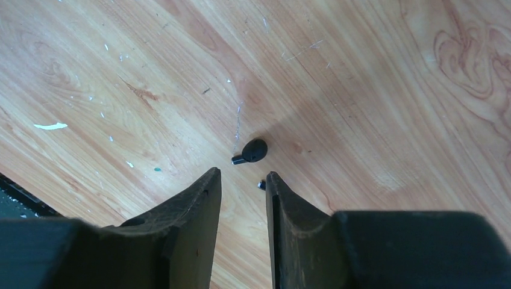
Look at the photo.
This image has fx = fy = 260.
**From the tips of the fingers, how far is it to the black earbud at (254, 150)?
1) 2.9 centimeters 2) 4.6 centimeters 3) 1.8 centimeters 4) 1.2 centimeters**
1

